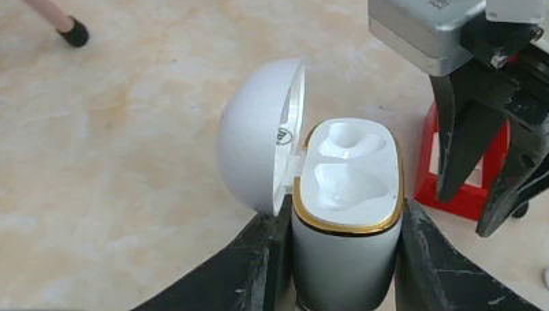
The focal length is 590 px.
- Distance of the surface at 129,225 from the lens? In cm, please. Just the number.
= 40.8
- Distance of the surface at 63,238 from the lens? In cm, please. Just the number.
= 39.7
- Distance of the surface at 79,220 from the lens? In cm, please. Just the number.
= 40.6
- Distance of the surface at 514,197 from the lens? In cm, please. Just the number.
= 29.7
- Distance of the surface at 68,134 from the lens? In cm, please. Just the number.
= 44.9
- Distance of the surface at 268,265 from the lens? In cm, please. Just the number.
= 10.1
